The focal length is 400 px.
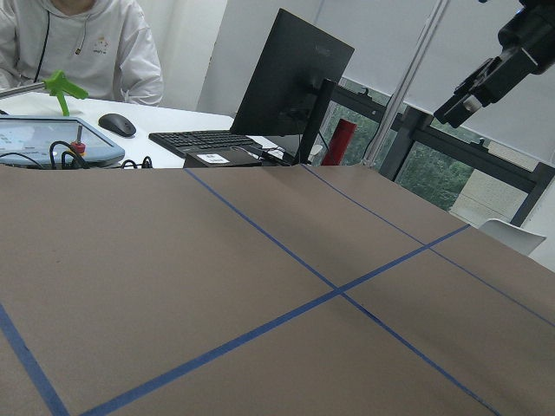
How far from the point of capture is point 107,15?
1.284 m

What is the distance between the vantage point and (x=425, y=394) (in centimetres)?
46.6

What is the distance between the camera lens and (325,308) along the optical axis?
1.789 ft

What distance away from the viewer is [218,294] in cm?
49.0

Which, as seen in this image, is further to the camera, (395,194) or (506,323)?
(395,194)

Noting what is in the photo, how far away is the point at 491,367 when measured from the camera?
56.7 cm

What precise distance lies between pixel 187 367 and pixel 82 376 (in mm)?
90

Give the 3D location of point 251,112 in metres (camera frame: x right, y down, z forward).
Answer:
(-0.068, -0.251, 1.035)

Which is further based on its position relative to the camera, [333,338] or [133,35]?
[133,35]

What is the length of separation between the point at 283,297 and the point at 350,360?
0.382 ft

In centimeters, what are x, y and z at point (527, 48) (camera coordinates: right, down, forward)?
(29.1, -18.8, 46.5)

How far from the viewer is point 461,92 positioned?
1.693 ft

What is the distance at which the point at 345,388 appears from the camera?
0.427m

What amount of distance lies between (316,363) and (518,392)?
11.95 inches

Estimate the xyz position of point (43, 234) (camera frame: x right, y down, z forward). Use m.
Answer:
(-0.274, 0.029, 0.472)

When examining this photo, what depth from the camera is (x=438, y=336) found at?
587 mm

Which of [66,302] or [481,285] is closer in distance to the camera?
[66,302]

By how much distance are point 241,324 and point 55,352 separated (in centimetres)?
18.9

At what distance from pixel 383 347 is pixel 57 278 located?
0.393 m

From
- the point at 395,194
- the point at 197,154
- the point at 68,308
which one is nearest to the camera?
the point at 68,308

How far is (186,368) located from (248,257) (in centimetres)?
23.3

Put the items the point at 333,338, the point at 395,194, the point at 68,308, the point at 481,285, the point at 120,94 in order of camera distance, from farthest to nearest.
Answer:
the point at 120,94, the point at 395,194, the point at 481,285, the point at 333,338, the point at 68,308

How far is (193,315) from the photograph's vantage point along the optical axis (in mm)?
441
